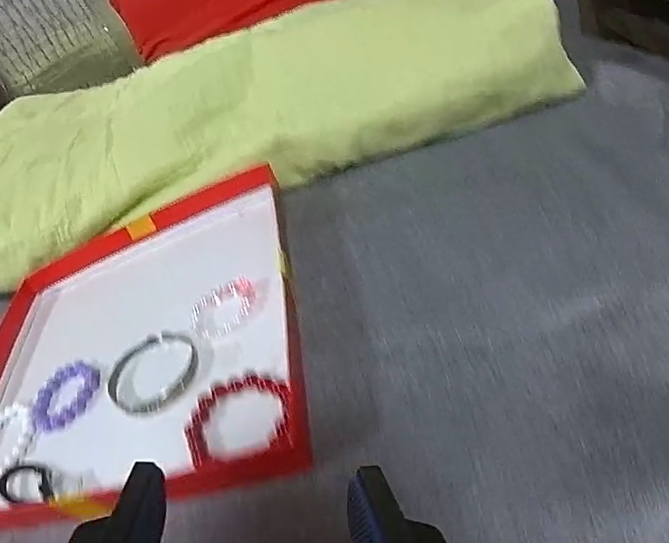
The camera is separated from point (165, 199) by 45 cm.
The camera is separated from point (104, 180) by 45 cm.
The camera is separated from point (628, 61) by 42 cm.
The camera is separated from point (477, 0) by 41 cm.
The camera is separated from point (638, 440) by 20 cm.
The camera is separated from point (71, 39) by 90 cm.
